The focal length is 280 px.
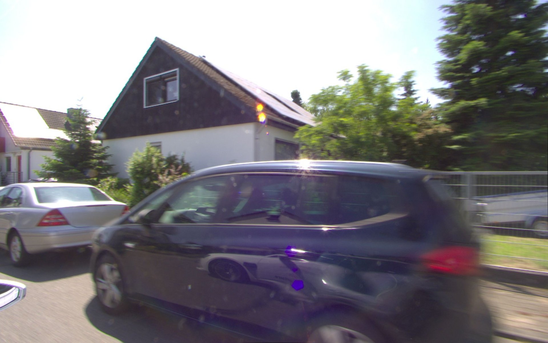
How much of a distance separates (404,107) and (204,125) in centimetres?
731

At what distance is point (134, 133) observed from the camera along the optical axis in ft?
43.7

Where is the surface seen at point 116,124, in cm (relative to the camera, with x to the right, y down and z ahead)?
(-799, -256, 1418)

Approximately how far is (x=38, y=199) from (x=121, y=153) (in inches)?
399

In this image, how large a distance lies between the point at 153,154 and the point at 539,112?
38.8 feet

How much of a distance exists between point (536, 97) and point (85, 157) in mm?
18092

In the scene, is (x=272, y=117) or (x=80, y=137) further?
(x=80, y=137)

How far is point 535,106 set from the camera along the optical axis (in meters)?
8.24

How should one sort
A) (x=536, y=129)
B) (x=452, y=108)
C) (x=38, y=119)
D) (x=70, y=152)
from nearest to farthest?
(x=536, y=129), (x=452, y=108), (x=70, y=152), (x=38, y=119)

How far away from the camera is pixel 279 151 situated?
39.3ft

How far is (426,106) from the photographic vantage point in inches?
346

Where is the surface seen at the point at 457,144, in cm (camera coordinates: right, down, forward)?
(612, -103, 938)

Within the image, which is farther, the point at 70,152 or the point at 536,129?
the point at 70,152

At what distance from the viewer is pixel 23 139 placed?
66.9 ft

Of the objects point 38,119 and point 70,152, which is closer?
point 70,152

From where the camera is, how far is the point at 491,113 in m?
9.62

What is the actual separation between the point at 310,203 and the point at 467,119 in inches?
464

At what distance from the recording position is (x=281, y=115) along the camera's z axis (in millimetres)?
11831

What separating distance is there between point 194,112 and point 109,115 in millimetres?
5859

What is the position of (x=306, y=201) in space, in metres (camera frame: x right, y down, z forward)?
(0.23, 0.18, 2.05)

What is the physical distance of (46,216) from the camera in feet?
14.7

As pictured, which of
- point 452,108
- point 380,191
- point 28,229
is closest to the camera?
point 380,191

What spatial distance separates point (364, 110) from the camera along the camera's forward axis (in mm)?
8318
